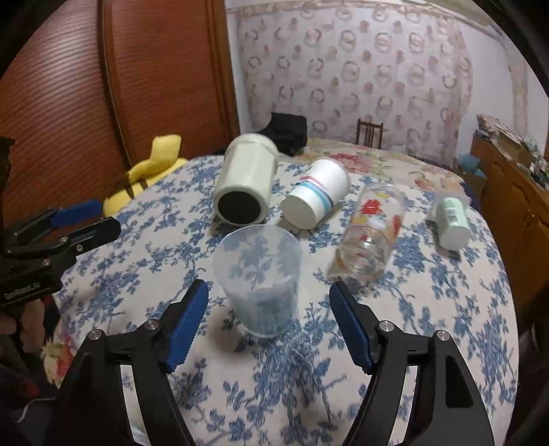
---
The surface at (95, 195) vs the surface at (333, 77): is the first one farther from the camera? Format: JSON {"result": false}
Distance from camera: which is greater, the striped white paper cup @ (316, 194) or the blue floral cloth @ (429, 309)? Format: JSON {"result": "striped white paper cup"}
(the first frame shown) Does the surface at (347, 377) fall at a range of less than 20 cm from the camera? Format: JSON {"result": true}
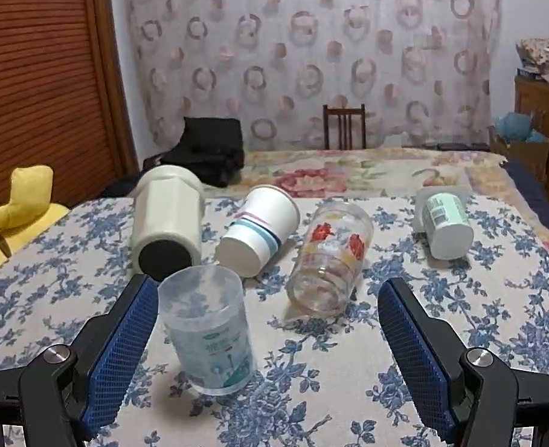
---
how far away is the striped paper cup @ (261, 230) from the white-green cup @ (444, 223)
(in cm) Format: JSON {"result_cm": 17.7}
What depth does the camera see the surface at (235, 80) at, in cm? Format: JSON {"result_cm": 207.9}
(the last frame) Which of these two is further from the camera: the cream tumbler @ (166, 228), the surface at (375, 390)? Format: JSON {"result": "cream tumbler @ (166, 228)"}
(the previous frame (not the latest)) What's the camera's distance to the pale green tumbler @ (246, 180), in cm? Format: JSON {"result_cm": 23.4}
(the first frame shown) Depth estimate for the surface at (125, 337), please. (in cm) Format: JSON {"result_cm": 6.1}
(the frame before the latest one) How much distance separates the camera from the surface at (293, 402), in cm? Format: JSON {"result_cm": 11.4}
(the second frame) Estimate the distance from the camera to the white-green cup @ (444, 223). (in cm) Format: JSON {"result_cm": 33.2}
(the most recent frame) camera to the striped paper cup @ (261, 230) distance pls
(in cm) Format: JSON {"result_cm": 35.5}
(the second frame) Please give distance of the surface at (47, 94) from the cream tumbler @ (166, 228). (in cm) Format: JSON {"result_cm": 97.2}
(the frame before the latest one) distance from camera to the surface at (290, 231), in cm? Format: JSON {"result_cm": 25.8}
